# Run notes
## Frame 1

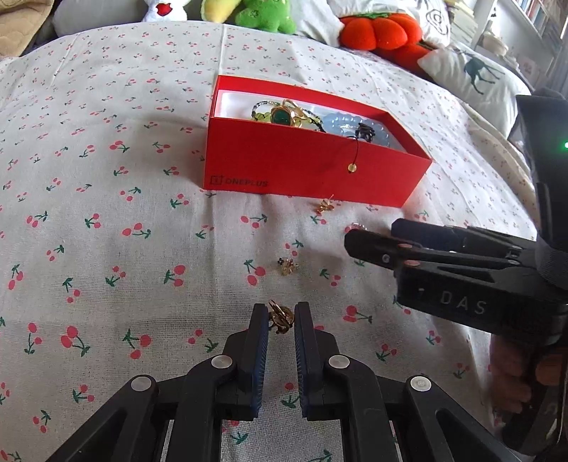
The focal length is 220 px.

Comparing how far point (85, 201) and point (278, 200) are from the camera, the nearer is point (85, 201).
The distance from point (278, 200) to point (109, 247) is twelve centimetres.
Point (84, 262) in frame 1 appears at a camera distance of twelve centimetres.
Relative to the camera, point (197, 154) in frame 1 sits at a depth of twenty centimetres.
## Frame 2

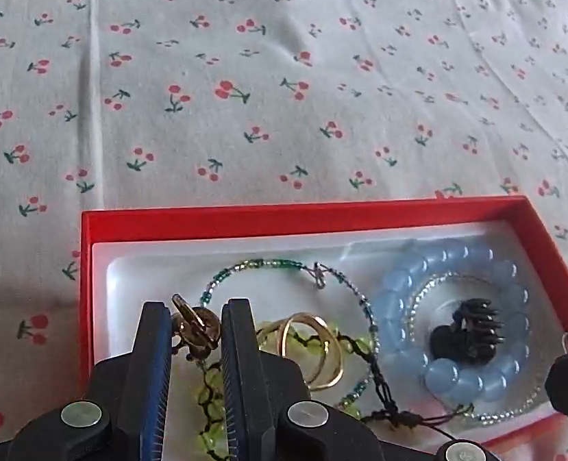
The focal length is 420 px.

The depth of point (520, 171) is twenty-nine centimetres.
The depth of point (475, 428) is fifteen centimetres.
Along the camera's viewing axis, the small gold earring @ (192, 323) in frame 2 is fifteen centimetres out.
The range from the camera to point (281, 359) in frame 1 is twelve centimetres.
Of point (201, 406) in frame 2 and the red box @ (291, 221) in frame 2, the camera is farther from the red box @ (291, 221) in frame 2.
